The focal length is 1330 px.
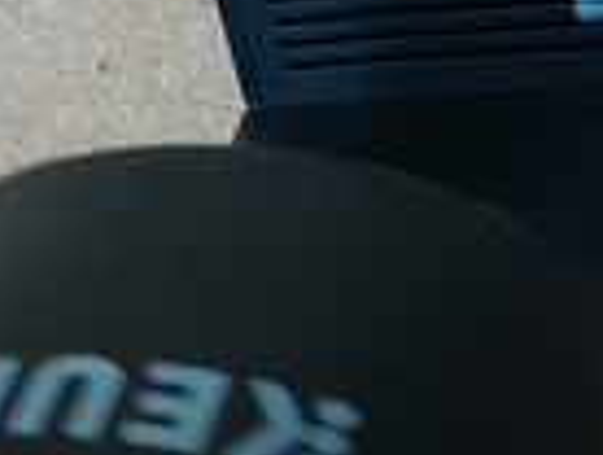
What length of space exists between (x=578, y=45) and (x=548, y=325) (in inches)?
7.69

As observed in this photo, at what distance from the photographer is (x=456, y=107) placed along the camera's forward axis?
0.335 m

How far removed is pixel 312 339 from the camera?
126mm

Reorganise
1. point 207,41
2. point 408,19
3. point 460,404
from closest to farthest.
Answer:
1. point 460,404
2. point 408,19
3. point 207,41

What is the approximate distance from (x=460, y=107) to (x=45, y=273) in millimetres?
212

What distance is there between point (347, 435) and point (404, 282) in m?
0.021

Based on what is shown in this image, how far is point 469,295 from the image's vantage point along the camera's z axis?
0.445 feet

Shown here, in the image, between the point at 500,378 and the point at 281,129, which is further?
the point at 281,129

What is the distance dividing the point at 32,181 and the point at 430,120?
194 millimetres

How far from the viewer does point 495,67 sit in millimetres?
329

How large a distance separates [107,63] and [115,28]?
13 millimetres

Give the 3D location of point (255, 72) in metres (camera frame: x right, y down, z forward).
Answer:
(-0.012, -0.040, 0.347)

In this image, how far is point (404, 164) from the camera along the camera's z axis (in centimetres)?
32.0

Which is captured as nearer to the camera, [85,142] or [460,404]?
[460,404]

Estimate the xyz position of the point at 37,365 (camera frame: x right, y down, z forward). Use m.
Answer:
(-0.025, 0.013, 0.125)

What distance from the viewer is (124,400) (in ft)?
0.392

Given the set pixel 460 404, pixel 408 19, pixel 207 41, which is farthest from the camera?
pixel 207 41

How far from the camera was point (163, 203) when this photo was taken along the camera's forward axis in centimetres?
14.0

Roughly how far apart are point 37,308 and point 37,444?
1.8cm

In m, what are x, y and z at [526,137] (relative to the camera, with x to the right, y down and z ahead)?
(0.053, -0.021, 0.318)

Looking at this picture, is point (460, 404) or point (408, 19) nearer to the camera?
point (460, 404)

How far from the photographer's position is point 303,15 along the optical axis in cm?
33.2

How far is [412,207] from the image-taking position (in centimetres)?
14.2
